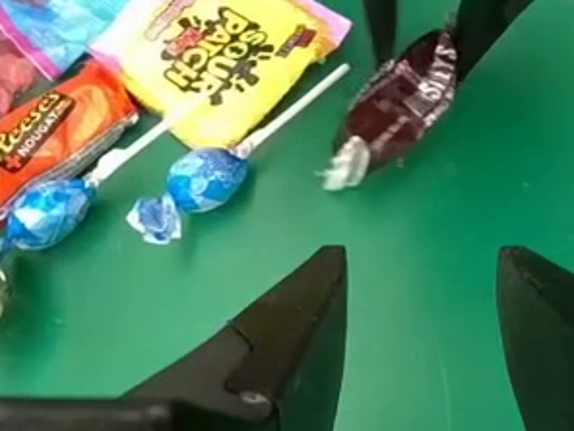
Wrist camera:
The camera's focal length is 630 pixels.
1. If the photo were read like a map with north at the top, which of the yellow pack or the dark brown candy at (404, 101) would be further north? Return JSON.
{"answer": "the yellow pack"}
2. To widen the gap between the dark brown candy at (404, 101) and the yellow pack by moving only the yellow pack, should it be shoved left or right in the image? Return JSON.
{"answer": "left"}
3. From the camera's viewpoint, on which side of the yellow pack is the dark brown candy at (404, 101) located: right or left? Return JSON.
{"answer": "right"}
